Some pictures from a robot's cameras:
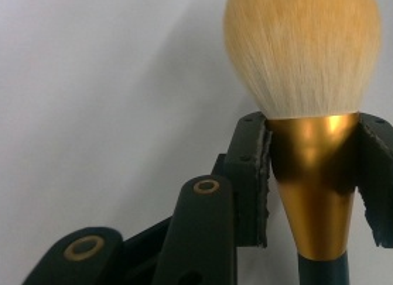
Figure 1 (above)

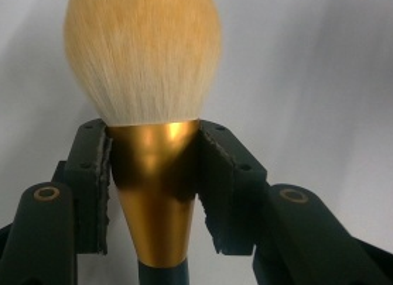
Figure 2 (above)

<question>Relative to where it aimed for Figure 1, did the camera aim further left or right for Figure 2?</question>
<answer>right</answer>
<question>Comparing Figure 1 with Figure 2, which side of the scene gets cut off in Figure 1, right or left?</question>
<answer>right</answer>
